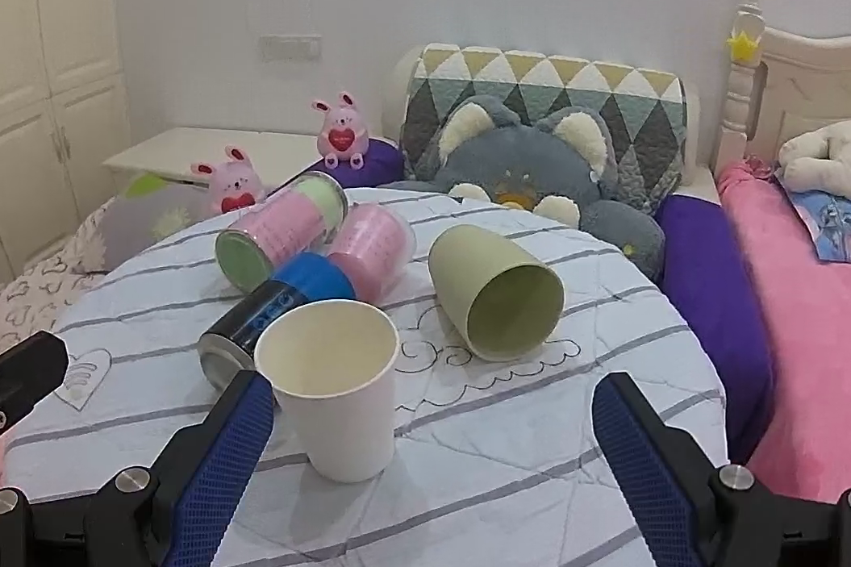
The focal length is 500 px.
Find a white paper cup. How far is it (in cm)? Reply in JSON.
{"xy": [336, 396], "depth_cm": 20.9}
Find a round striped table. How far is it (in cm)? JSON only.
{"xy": [481, 505], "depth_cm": 24.4}
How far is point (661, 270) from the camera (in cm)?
81.9
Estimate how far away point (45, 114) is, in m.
1.453
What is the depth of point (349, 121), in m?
1.043
